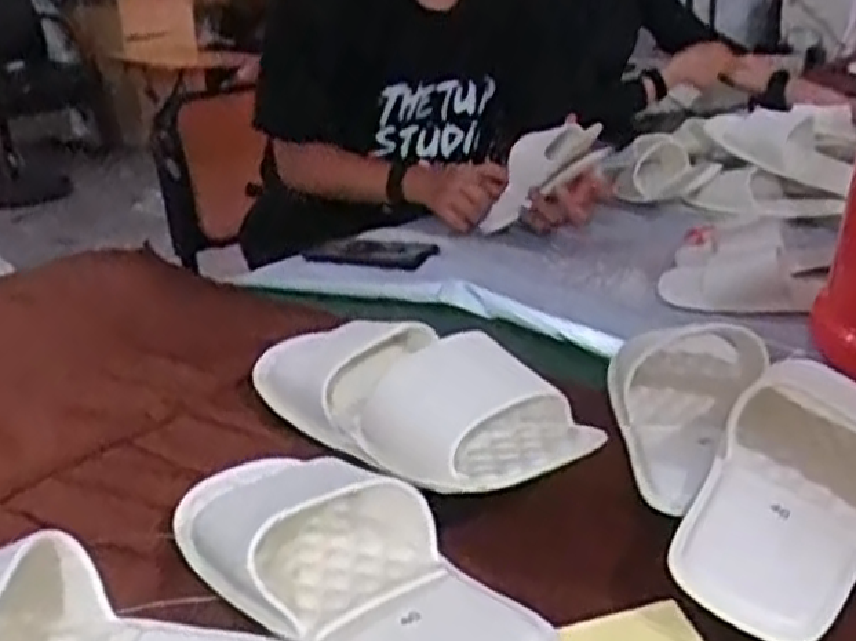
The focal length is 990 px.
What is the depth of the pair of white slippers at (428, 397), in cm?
60.1
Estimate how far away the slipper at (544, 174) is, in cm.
126.3
